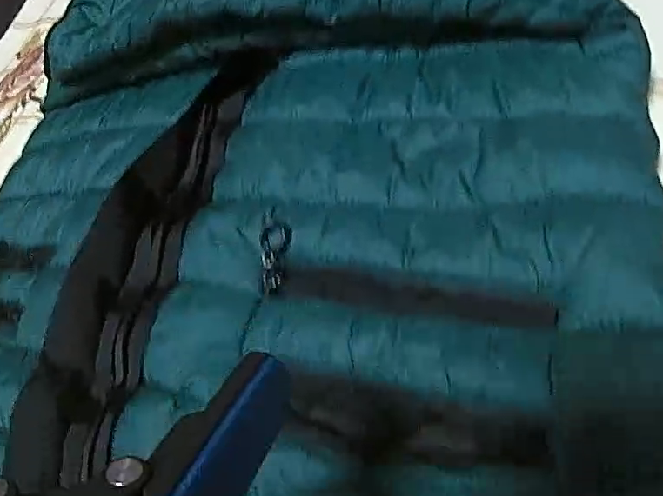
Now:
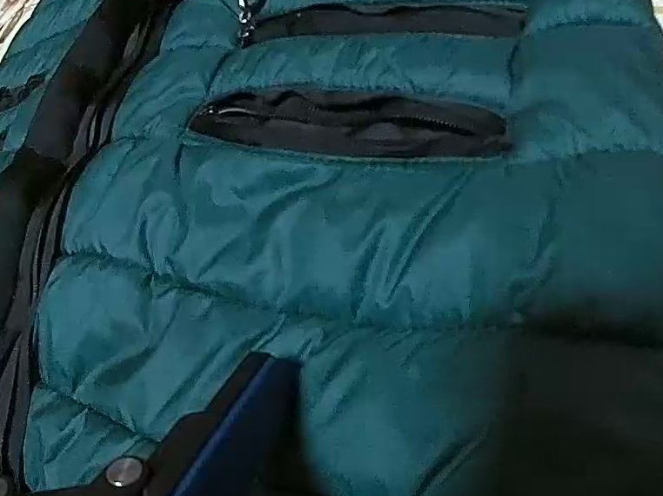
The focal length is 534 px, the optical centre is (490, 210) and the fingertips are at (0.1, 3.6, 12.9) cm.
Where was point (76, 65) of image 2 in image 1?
[93, 273]
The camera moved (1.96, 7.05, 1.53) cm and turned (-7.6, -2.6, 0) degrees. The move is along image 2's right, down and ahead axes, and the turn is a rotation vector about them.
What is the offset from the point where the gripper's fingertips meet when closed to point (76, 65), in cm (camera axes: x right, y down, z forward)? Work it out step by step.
In image 1: (93, 273)
Lens distortion: too large to triangulate
Depth ≈ 19.2 cm
Right of the camera ≈ -19.9 cm
Down from the camera ≈ -7.0 cm
From the fingertips = (right, down, depth) − fingertips = (-19.9, -7.0, 19.2) − (0.1, 3.6, 12.9) = (-20.0, -10.6, 6.3) cm
Would closing now pinch that exact spot? no
